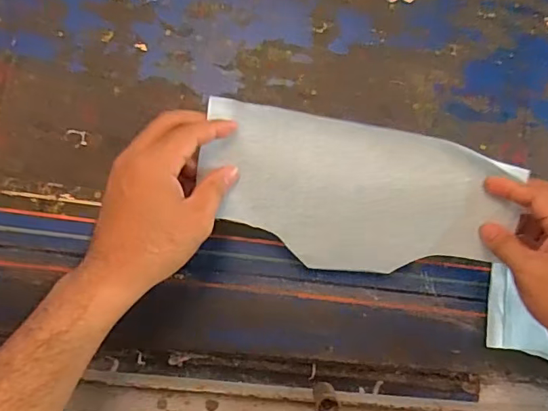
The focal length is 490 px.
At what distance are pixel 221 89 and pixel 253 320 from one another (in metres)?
0.228

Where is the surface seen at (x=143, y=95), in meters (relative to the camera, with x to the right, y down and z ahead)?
(-0.121, -0.104, 0.488)

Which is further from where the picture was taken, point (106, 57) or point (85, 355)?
point (106, 57)

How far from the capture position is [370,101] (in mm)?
489

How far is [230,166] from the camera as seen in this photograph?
1.368ft

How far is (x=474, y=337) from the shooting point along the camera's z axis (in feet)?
1.497

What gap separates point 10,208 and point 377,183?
328 millimetres

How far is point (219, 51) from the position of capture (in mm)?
491

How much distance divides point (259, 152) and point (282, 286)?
0.133 m

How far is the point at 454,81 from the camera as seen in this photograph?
49.1 centimetres

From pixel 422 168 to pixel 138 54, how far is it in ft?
0.956

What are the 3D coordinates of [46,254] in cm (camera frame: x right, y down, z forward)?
(-20.3, 4.6, 47.4)

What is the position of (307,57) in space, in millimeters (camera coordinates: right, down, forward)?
(35, -148, 494)

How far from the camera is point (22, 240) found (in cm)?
47.3

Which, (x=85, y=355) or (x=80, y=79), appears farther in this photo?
(x=80, y=79)

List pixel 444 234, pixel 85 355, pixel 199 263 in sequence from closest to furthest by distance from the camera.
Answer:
1. pixel 85 355
2. pixel 444 234
3. pixel 199 263

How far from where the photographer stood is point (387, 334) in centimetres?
46.4

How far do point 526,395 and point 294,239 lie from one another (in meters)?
0.287

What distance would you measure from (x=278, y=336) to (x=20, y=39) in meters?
0.366

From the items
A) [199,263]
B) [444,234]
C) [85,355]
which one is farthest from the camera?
[199,263]

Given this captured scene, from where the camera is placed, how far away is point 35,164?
474mm

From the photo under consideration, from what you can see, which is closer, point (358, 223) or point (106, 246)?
point (106, 246)

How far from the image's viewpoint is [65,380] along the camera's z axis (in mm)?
341
